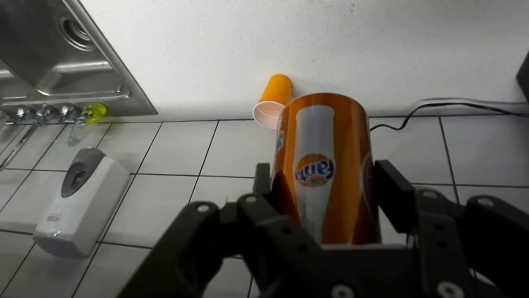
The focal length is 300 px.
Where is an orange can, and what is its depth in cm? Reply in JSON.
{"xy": [322, 179], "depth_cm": 12.8}
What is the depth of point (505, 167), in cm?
61.3
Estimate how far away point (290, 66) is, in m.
0.707
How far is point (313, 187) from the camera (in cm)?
12.7
